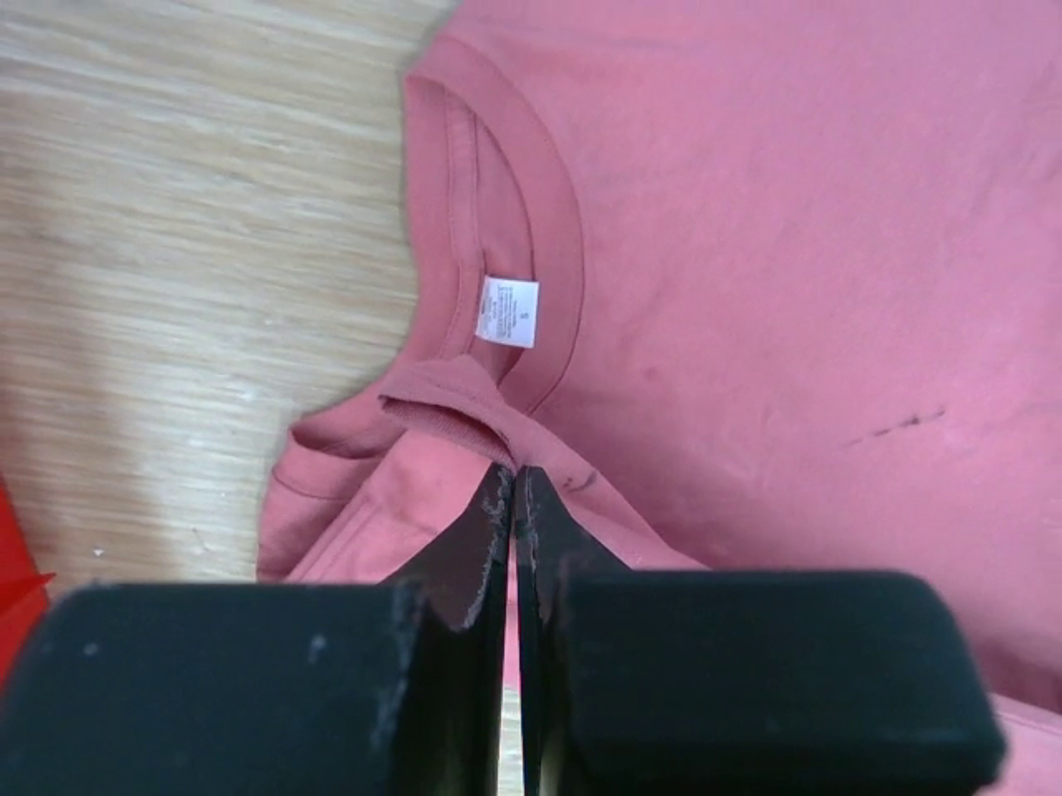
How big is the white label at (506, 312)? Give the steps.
Actual size ≈ 2.6 cm
Edge pixels: (504, 344), (510, 278)
Size in pixels = √((510 − 504)² + (344 − 278)²) = 66 px
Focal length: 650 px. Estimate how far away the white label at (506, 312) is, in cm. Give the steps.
Depth = focal length × actual size / size in pixels = 650 × 2.6 / 66 = 25.6 cm
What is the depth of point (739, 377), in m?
0.291
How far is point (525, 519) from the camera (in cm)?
11.3
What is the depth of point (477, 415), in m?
0.174
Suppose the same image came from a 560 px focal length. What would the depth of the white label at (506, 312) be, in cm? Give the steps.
Depth = focal length × actual size / size in pixels = 560 × 2.6 / 66 = 22.1 cm
